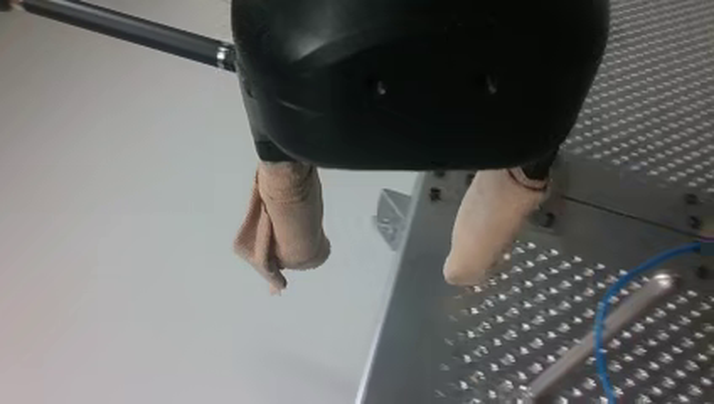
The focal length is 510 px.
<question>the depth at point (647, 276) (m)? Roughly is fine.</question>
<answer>About 0.44 meters</answer>
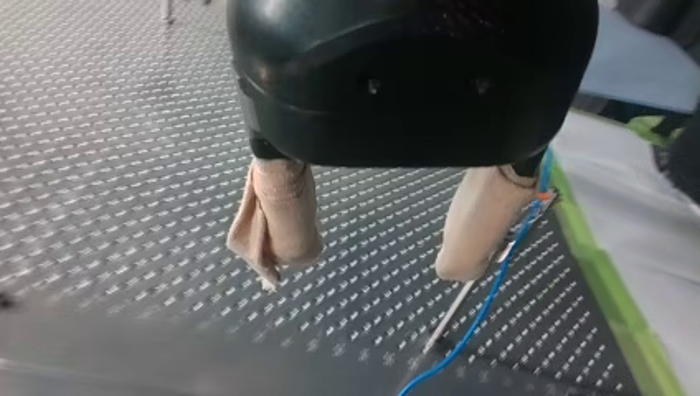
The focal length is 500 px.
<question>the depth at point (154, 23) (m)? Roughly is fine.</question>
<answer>About 0.70 meters</answer>
